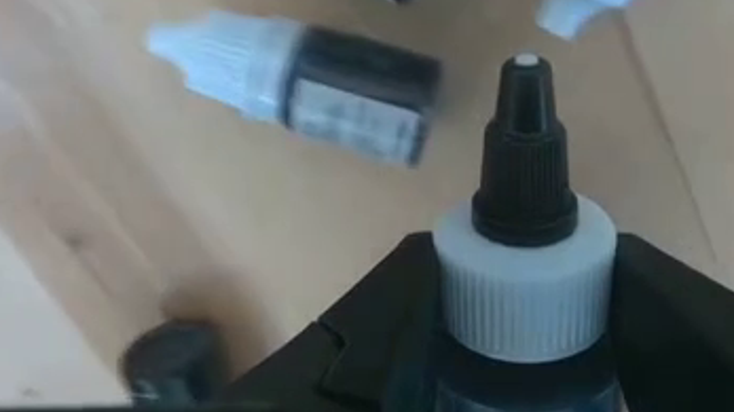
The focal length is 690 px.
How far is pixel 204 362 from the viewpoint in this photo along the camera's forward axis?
0.152 m

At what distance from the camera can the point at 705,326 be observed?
2.76 inches

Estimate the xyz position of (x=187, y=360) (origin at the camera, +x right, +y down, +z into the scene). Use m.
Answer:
(-0.036, 0.031, 0.148)

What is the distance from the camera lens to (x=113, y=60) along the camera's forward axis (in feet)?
0.439

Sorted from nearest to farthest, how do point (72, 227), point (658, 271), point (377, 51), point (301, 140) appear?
point (658, 271)
point (377, 51)
point (301, 140)
point (72, 227)

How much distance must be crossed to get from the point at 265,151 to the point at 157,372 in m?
0.050

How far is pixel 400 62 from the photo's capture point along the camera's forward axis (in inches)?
4.21

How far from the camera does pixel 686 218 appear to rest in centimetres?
12.5

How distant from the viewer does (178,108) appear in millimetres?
136

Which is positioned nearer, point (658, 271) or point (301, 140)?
point (658, 271)

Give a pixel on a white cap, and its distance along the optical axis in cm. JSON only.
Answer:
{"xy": [512, 286], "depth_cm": 9.0}

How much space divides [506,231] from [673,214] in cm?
4.9

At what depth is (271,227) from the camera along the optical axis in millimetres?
144

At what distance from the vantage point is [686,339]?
0.236ft

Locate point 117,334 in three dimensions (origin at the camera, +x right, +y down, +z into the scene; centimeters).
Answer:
(-5.6, 2.9, 16.7)

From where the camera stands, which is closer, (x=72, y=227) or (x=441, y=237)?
(x=441, y=237)

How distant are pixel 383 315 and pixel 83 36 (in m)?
0.089

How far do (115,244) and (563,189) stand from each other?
0.332 ft
